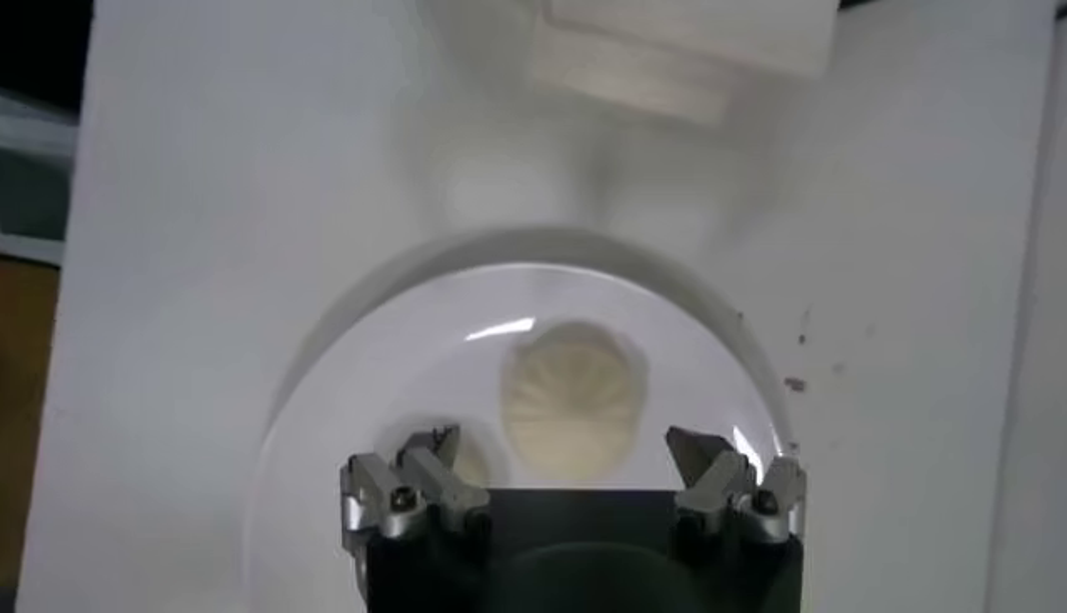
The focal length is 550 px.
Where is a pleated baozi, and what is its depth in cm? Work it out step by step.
Pixel: (572, 398)
Opposite edges: (572, 322), (572, 478)
Size in pixels = 478 - 322 = 156 px
Physical size ≈ 9.6 cm
Depth = focal length * physical size / size in pixels = 550 * 9.6 / 156 = 33.8 cm
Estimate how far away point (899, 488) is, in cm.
37.0
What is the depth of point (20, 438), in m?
0.917
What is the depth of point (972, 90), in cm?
37.1
